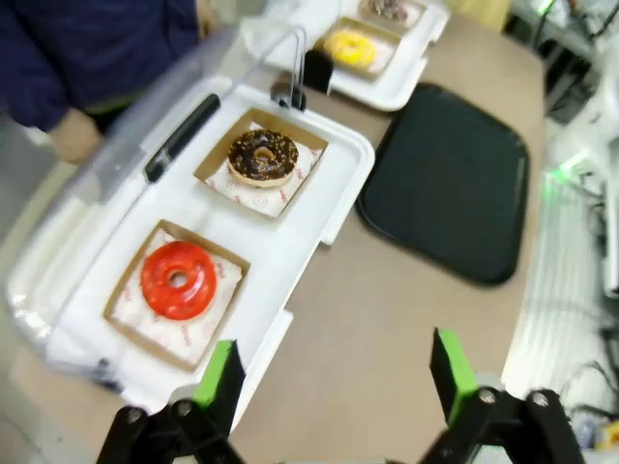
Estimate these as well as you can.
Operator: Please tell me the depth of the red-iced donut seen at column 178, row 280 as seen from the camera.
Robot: 37.8 centimeters
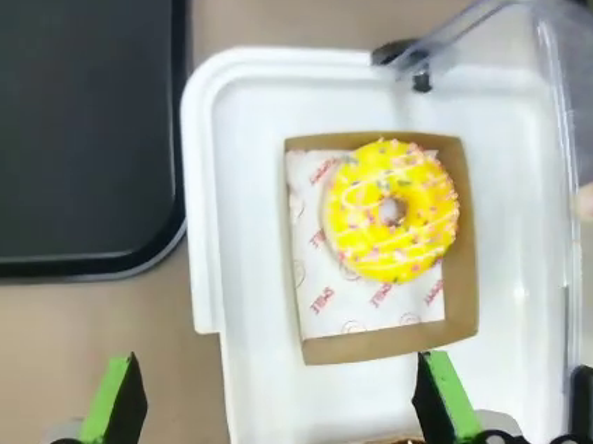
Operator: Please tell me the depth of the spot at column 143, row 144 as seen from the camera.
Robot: 26.4 centimeters
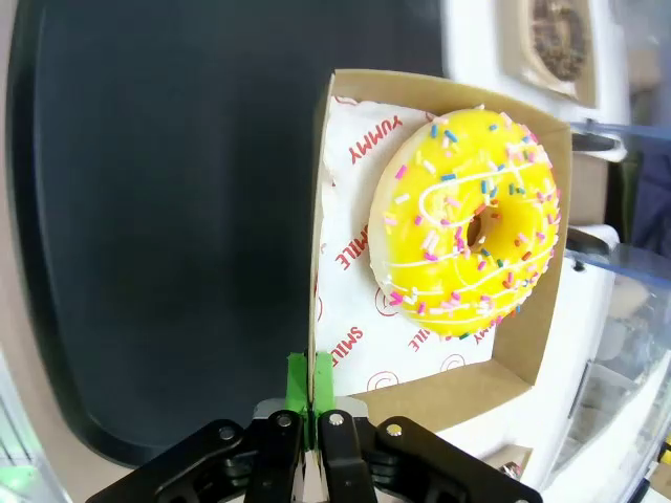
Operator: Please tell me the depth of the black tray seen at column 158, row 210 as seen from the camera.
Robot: 19.4 centimeters
